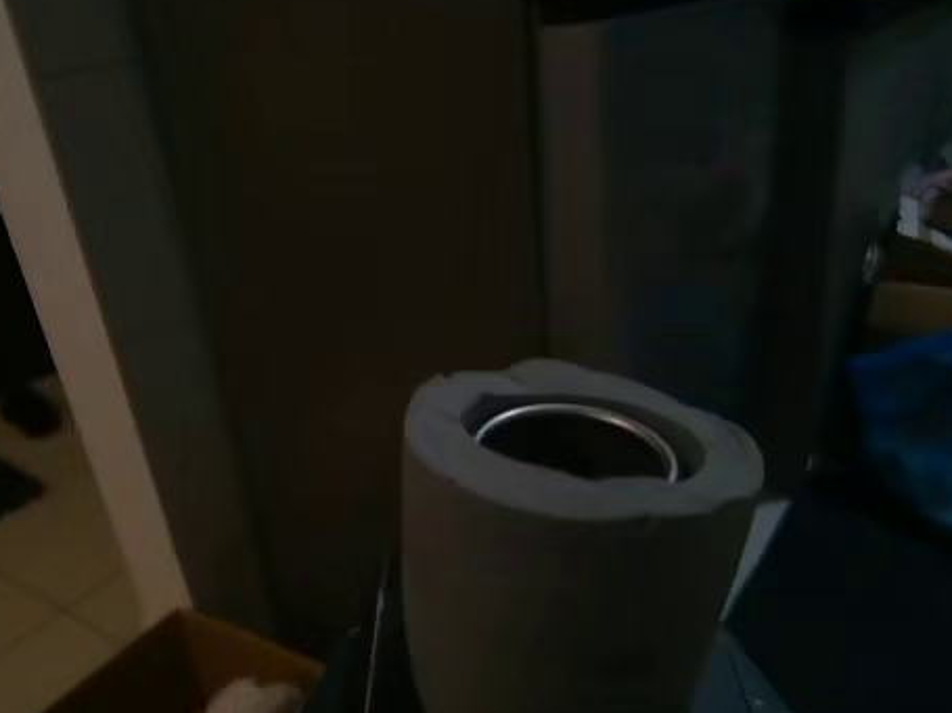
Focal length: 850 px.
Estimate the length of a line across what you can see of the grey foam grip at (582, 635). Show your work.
Actual span ≈ 2.3 cm
Edge pixels: (405, 585), (699, 669)
Span in pixels = √((699 - 405)² + (669 - 585)²) = 306 px
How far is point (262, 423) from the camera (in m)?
0.912
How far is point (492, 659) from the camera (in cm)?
6.1
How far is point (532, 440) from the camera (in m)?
0.076
